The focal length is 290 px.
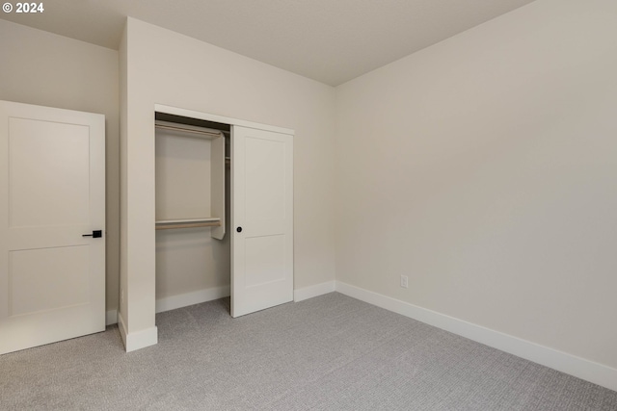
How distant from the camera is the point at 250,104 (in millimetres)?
3234

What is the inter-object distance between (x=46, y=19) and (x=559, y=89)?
4255 millimetres

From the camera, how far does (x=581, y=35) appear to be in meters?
2.07

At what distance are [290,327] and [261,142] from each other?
80.3 inches

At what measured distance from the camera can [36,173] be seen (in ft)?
8.14

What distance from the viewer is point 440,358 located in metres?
2.31

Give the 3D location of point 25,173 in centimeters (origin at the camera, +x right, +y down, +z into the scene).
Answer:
(-242, -27, 244)

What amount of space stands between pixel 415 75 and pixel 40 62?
3.66m

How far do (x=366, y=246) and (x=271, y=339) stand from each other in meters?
1.63

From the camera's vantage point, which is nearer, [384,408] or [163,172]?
[384,408]

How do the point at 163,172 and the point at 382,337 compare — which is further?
the point at 163,172

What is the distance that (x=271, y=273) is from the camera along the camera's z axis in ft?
11.2

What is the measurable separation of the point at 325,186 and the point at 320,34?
1.86 metres

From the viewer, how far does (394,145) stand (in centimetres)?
329

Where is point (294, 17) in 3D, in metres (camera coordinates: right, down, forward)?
(-0.12, -1.64, 2.49)

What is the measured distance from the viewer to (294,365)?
87.4 inches

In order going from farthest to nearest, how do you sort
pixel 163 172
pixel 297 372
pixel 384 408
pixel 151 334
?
pixel 163 172 → pixel 151 334 → pixel 297 372 → pixel 384 408

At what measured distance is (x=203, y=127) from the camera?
3.37m

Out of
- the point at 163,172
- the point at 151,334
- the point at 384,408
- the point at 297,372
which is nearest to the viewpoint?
the point at 384,408

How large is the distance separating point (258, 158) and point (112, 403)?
2428 mm

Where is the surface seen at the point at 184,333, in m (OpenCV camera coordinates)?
(-1.18, 1.23, 2.73)

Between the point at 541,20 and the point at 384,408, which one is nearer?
the point at 384,408

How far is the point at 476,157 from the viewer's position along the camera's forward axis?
2615mm
